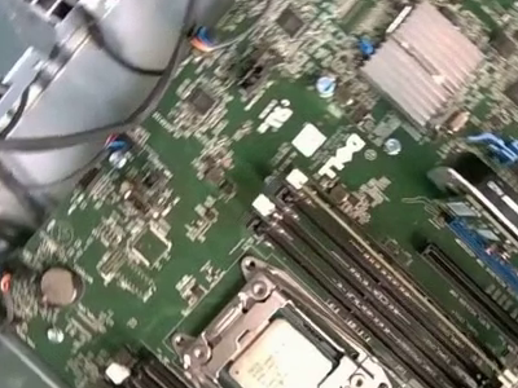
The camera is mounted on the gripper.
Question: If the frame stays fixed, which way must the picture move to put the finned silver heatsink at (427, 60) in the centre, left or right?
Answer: left

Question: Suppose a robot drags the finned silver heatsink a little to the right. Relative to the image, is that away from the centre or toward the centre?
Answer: away from the centre

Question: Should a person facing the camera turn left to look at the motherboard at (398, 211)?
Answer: yes

